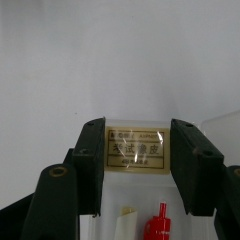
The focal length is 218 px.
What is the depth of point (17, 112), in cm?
17.1
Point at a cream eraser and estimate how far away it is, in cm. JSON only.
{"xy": [136, 152], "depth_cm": 9.7}
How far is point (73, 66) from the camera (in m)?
0.184
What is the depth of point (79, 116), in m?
0.171
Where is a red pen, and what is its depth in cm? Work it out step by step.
Location: (161, 223)
Edges: (148, 220), (170, 220)
Apparent size = 170 − 148 = 22 px
True size ≈ 1.4 cm
Distance from the camera = focal length × true size ÷ apparent size = 218 × 1.4 ÷ 22 = 13.9 cm
